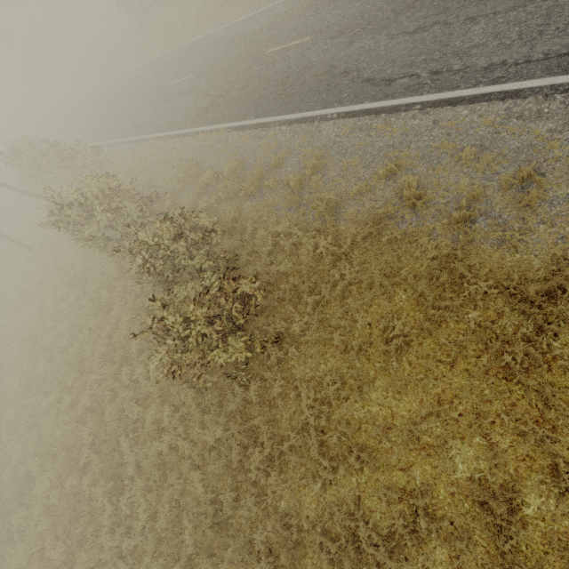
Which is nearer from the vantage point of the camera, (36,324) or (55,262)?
(36,324)

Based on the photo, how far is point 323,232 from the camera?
7379 mm

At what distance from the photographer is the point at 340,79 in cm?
913

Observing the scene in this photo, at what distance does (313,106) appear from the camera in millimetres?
9430

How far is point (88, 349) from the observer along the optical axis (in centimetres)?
1094

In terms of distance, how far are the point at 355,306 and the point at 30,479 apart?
1279 centimetres

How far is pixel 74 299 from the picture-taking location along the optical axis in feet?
43.2

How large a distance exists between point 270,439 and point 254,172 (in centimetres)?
799

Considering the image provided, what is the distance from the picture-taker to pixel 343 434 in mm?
5809

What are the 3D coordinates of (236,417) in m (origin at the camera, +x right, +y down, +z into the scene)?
(-1.10, 3.06, 6.55)

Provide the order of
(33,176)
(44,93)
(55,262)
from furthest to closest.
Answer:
(44,93) > (33,176) > (55,262)

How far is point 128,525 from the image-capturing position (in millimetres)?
7121

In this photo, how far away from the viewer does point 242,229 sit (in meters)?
9.37

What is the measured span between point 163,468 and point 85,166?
16.9 metres

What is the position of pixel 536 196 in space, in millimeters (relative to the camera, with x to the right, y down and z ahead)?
(4648, -1631, 5246)

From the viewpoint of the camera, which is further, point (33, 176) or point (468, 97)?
point (33, 176)

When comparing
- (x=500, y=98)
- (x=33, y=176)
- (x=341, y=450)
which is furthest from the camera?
(x=33, y=176)

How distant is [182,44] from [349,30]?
571 inches

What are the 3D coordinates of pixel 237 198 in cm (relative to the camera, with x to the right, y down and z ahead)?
(-164, -302, 1002)

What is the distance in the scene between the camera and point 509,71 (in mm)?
6402

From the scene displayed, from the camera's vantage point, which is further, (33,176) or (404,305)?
(33,176)

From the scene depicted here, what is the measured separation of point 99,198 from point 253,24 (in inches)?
454
